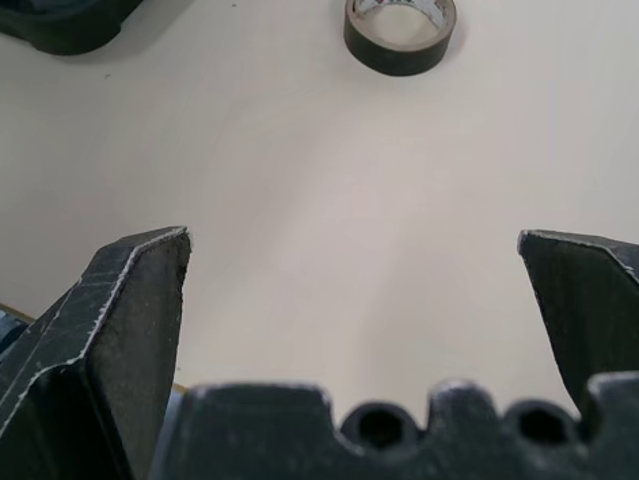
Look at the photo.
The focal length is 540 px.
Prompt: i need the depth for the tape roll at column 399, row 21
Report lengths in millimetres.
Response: 256

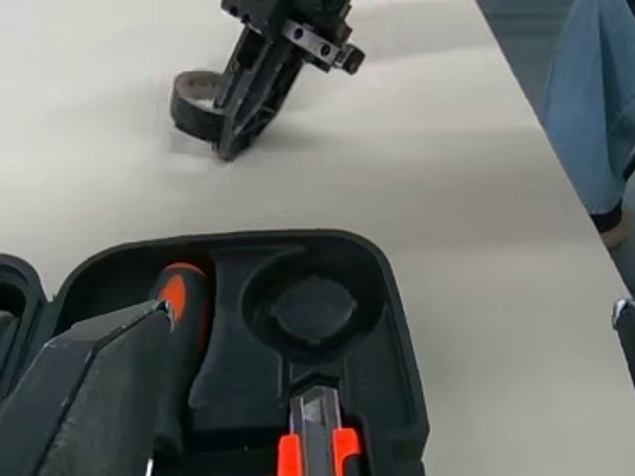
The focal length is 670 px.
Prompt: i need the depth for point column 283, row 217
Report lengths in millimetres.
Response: 340

